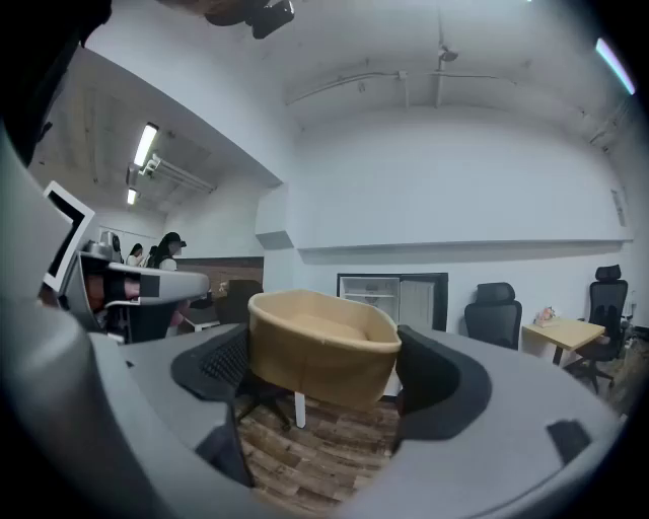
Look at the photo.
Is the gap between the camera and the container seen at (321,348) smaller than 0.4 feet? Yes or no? Yes.
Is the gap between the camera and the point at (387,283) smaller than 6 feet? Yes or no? Yes.
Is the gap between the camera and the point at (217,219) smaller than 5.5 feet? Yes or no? No.
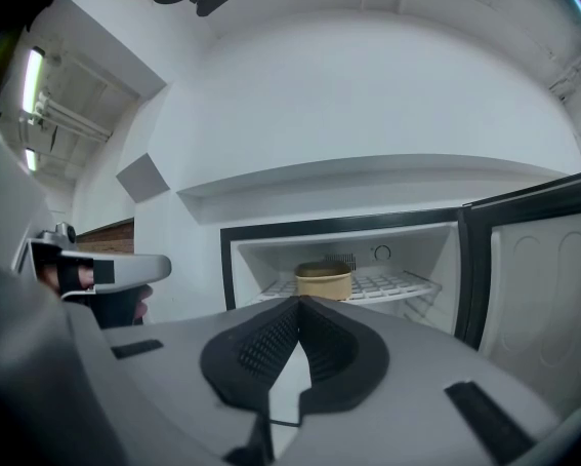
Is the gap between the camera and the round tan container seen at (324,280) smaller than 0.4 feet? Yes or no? No.
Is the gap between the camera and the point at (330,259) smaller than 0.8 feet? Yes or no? No.
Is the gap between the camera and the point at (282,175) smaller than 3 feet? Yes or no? Yes.
